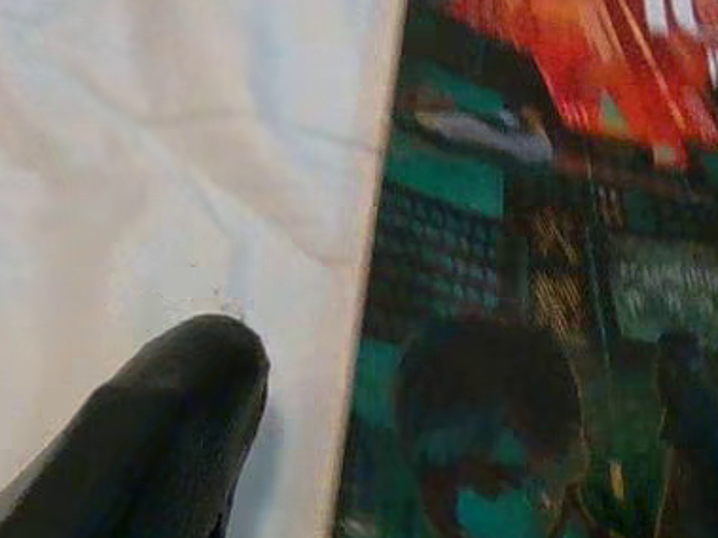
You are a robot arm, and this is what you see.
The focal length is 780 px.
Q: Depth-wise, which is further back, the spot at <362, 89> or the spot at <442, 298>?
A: spot at <362, 89>
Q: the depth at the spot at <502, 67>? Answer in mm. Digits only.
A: 163
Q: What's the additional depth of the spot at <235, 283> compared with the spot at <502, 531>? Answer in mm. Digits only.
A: 23
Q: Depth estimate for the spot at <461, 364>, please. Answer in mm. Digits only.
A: 123
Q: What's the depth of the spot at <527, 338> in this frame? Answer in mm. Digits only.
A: 126
